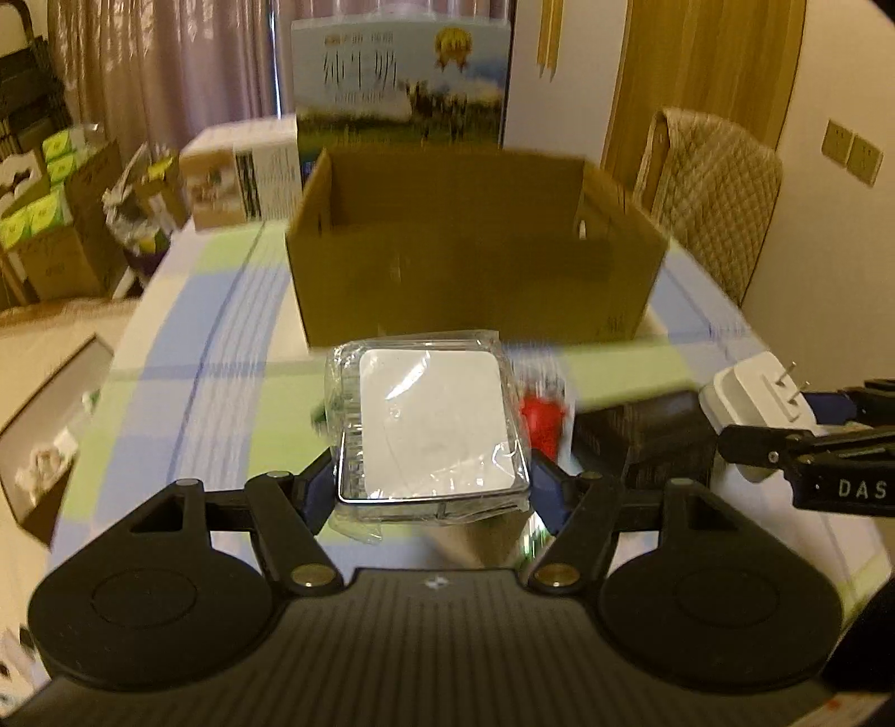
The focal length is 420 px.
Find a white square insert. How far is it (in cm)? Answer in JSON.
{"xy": [431, 425], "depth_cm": 13.8}
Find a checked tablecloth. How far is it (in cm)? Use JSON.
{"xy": [224, 364], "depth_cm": 36.9}
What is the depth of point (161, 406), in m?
0.327
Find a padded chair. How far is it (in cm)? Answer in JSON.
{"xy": [716, 190], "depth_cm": 69.6}
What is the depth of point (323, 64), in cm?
40.1
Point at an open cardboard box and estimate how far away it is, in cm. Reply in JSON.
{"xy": [476, 280], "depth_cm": 33.7}
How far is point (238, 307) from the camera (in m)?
0.427
